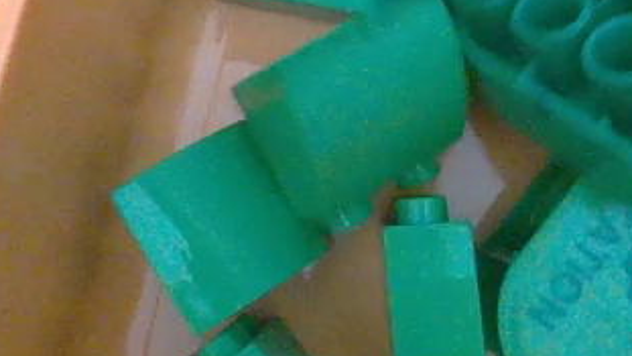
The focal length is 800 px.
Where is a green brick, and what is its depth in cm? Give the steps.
Position in the image: (360, 110)
Opposite edges: (272, 170), (460, 54)
Span in pixels = sqrt((460 - 272)^2 + (170 - 54)^2) = 221 px
Real span ≈ 3.8 cm
Distance = focal length * real span / span in pixels = 800 * 3.8 / 221 = 13.8 cm
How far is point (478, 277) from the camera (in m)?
0.147
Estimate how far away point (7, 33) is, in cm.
11.6
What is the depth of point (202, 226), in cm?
13.7
